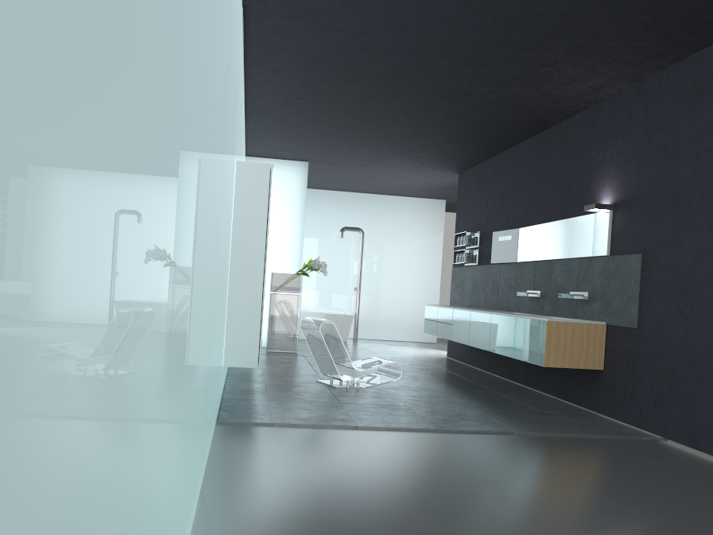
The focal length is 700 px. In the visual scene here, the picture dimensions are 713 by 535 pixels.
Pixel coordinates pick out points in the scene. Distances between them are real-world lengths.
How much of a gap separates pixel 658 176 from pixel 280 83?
457cm

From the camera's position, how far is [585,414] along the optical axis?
322 inches

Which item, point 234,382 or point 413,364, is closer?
point 234,382

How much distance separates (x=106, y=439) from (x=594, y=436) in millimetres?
6583

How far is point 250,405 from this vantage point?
7313 mm

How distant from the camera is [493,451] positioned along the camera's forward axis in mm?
5962

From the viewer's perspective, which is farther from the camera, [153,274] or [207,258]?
[207,258]

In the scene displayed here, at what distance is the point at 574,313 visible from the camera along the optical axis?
29.7 ft

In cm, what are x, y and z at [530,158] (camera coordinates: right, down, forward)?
(267, -167, 1093)

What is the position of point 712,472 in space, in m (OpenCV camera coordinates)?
(2.89, 1.67, 5.71)

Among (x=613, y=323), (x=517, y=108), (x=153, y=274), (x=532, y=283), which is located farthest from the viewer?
(x=532, y=283)

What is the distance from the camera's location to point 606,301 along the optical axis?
826cm

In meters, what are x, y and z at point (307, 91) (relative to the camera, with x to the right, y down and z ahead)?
(-0.64, -2.27, 9.20)

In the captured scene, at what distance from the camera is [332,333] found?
913 cm

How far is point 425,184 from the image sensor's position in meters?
16.2

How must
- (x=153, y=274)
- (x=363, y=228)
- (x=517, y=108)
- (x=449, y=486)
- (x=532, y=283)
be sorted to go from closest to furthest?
(x=153, y=274) < (x=449, y=486) < (x=517, y=108) < (x=532, y=283) < (x=363, y=228)

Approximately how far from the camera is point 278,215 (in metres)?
14.1

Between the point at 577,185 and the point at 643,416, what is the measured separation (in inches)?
128

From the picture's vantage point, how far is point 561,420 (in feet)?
25.2

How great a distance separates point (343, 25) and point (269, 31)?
0.80 meters

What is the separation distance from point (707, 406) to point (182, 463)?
17.6ft

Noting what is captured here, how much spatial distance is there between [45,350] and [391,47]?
705 centimetres

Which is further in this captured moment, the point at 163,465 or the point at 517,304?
the point at 517,304
